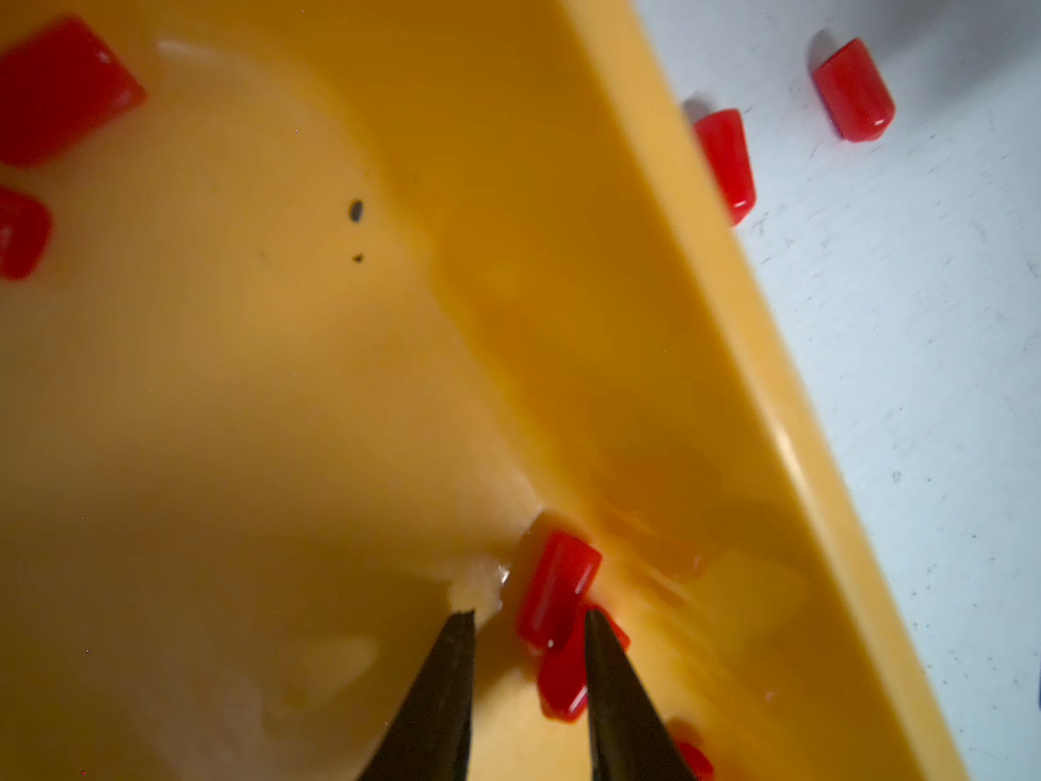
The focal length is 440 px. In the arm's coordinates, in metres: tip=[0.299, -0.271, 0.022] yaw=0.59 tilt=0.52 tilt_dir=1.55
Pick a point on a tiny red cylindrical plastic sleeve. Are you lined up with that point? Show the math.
Tiny red cylindrical plastic sleeve: at (56, 85)
Going straight down, the gripper lands at: (528, 628)
Gap right in the image ≈ -0.076 m
Gap up in the image ≈ 0.093 m
Image right, in the arm's axes = (cos(yaw), sin(yaw)) = (cos(0.59), sin(0.59)) = (0.831, 0.556)
Image up, in the arm's axes = (-sin(yaw), cos(yaw)) = (-0.556, 0.831)
Move = gap right × image right + gap up × image up = -0.076 × (0.831, 0.556) + 0.093 × (-0.556, 0.831) = (-0.115, 0.035) m
Goal = tip + move = (0.299, -0.271) + (-0.115, 0.035) = (0.184, -0.236) m
Distance to move = √((-0.115)² + 0.035²) = 0.120 m
Lined up (within 0.02 m)? 0.120 ≥ 0.02, so no
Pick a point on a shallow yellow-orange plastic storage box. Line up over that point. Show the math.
Shallow yellow-orange plastic storage box: at (251, 432)
Going straight down, the gripper lands at: (528, 628)
Gap right in the image ≈ -0.053 m
Gap up in the image ≈ 0.041 m
Image right, in the arm's axes = (cos(yaw), sin(yaw)) = (cos(0.59), sin(0.59)) = (0.831, 0.556)
Image up, in the arm's axes = (-sin(yaw), cos(yaw)) = (-0.556, 0.831)
Move = gap right × image right + gap up × image up = -0.053 × (0.831, 0.556) + 0.041 × (-0.556, 0.831) = (-0.067, 0.005) m
Goal = tip + move = (0.299, -0.271) + (-0.067, 0.005) = (0.232, -0.266) m
Distance to move = √((-0.067)² + 0.005²) = 0.067 m
Lined up before moving (within 0.02 m)? 0.067 ≥ 0.02, so no
